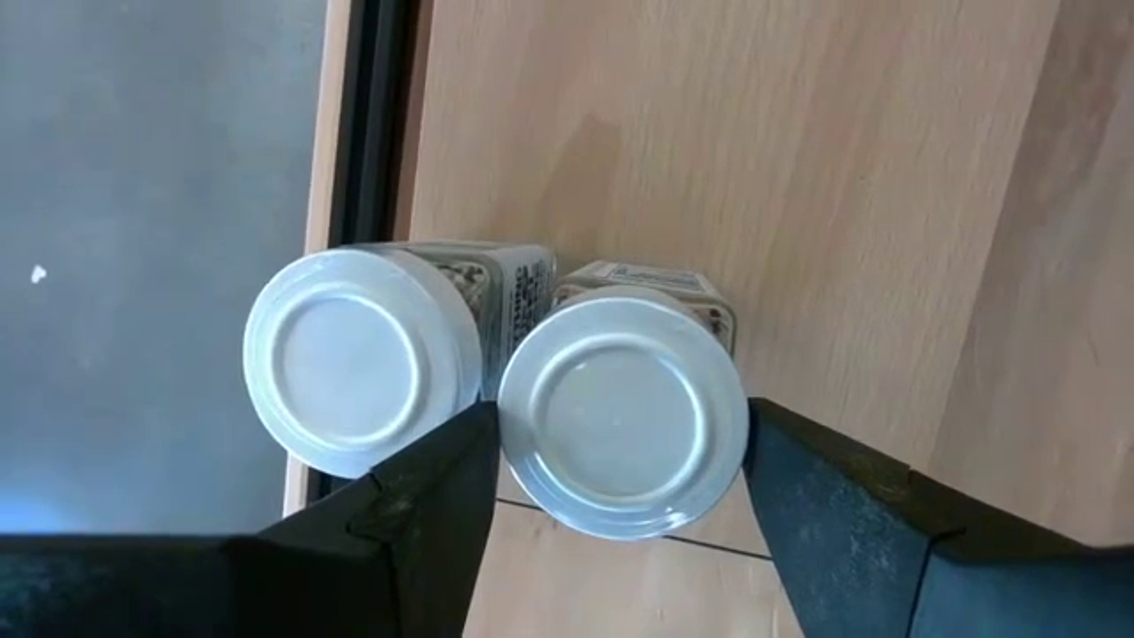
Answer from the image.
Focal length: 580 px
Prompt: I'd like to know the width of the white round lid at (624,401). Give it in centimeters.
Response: 4.5 cm.

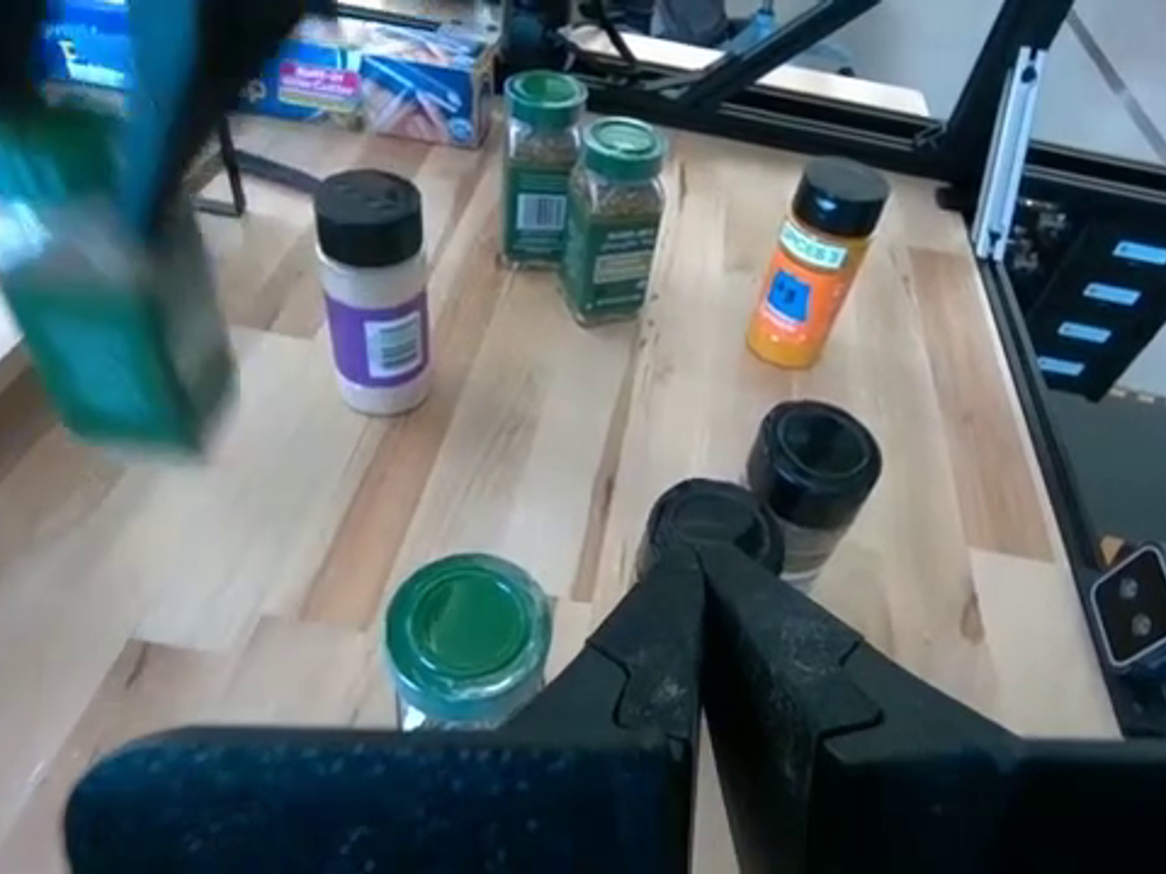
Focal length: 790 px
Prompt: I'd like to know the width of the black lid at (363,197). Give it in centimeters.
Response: 4.2 cm.

